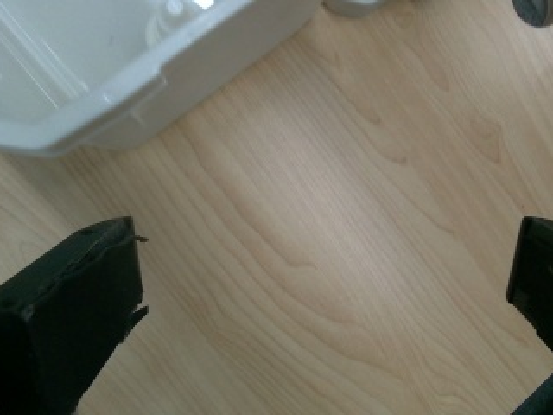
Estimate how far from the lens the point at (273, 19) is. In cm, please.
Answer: 19.2
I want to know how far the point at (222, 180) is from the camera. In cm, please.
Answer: 24.0
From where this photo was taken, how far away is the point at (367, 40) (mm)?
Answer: 251
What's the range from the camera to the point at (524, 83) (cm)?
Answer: 27.2
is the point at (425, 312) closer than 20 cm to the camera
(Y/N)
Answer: N.
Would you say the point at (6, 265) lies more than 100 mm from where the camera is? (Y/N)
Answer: Y.
